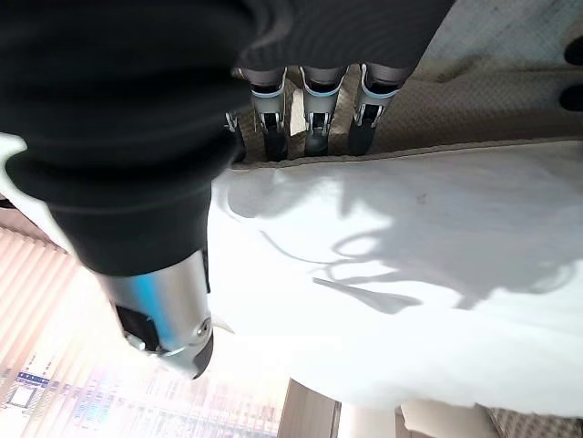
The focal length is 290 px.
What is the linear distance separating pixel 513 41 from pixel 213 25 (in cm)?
16.5

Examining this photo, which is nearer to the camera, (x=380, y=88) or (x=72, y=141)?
(x=72, y=141)

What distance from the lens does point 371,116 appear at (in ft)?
0.46

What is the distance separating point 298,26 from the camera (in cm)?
6.0

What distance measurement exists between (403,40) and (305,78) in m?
0.07

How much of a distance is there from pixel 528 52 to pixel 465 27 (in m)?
0.03

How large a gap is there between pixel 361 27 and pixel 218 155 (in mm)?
42

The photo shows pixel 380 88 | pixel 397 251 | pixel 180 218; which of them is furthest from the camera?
pixel 397 251

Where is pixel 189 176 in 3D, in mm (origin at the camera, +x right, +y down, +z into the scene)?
(-18, -11, 57)

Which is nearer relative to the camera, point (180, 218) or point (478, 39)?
point (180, 218)

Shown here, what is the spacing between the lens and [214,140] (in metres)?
0.06

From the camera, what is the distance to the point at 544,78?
143 millimetres

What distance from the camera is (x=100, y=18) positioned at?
0.04 meters

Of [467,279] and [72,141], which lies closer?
[72,141]

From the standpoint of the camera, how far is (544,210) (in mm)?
135

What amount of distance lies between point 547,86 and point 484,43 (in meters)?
0.04

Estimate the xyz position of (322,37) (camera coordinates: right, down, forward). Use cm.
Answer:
(1.0, -4.4, 6.5)

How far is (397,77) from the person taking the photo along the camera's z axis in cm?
10.7

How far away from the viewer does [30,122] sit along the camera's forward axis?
0.144 ft

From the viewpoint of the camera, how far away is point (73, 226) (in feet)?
0.19

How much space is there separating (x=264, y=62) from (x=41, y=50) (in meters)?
0.05

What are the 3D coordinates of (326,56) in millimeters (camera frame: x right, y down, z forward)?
(12, -44, 71)

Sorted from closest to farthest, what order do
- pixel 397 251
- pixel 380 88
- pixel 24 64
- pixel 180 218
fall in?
pixel 24 64 < pixel 180 218 < pixel 380 88 < pixel 397 251
